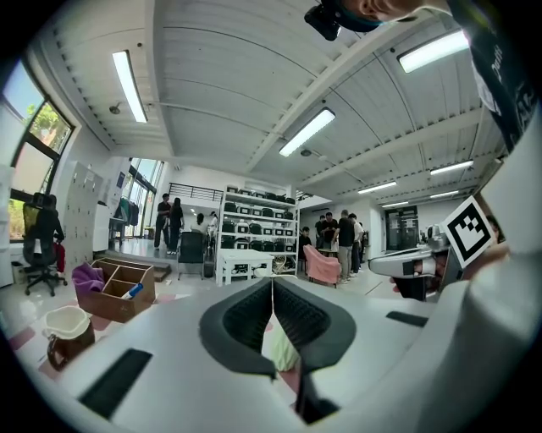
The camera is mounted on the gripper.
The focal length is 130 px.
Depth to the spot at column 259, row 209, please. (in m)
About 2.975 m
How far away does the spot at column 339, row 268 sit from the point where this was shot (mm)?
About 1999 mm
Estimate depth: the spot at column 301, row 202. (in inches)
About 217.3 in
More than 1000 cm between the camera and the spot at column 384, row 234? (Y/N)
N
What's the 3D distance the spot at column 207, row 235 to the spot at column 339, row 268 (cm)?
About 315.6 cm
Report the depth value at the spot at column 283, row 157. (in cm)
About 291.8 cm
